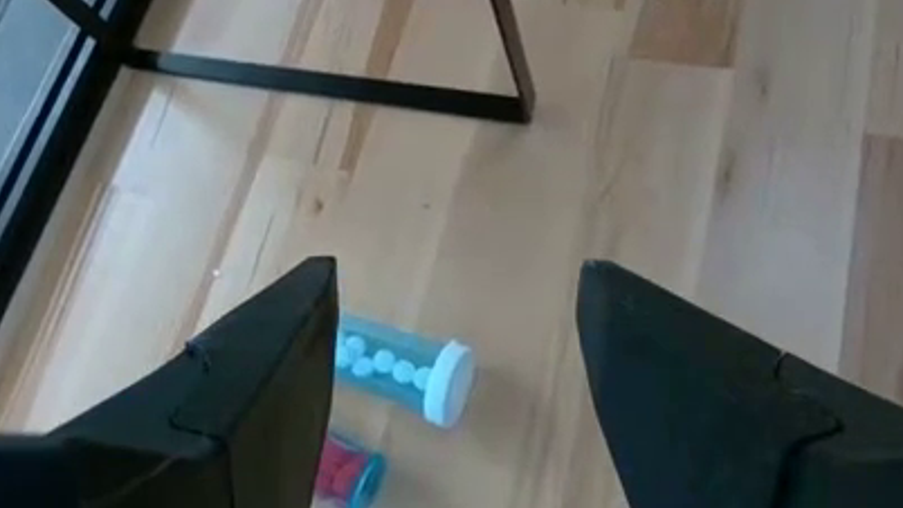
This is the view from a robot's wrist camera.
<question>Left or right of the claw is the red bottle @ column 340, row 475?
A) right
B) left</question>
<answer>B) left</answer>
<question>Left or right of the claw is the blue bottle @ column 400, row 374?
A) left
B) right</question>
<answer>A) left</answer>
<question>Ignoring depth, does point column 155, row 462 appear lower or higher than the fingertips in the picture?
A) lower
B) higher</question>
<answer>A) lower</answer>
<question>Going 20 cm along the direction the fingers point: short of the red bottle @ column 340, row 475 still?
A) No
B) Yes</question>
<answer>A) No</answer>
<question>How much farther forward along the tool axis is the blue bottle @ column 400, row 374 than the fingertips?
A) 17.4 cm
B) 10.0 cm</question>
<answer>B) 10.0 cm</answer>
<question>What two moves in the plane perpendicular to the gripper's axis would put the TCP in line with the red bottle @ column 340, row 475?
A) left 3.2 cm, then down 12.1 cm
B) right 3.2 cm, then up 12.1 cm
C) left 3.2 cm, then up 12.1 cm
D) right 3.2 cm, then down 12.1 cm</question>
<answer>A) left 3.2 cm, then down 12.1 cm</answer>
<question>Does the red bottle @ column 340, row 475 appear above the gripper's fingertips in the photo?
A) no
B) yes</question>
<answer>A) no</answer>
